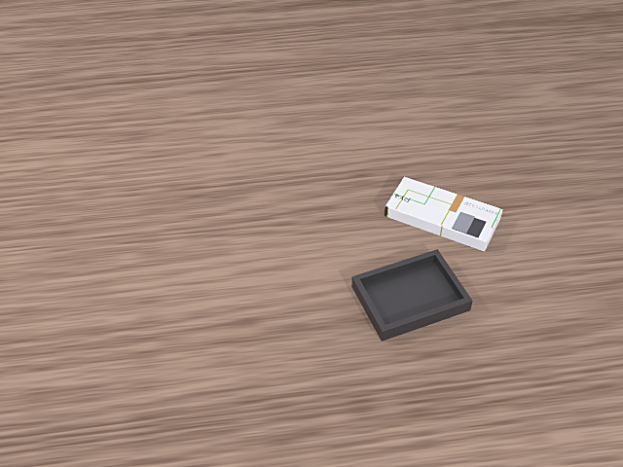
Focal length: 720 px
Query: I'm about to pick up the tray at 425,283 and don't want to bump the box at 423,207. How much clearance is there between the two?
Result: Roughly 3 cm.
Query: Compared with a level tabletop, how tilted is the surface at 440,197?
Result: Roughly 0°.
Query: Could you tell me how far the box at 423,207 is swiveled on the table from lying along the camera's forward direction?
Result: Roughly 61°.
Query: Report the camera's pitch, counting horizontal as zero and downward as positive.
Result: Roughly 48°.
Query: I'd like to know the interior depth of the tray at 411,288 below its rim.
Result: Roughly 1 cm.
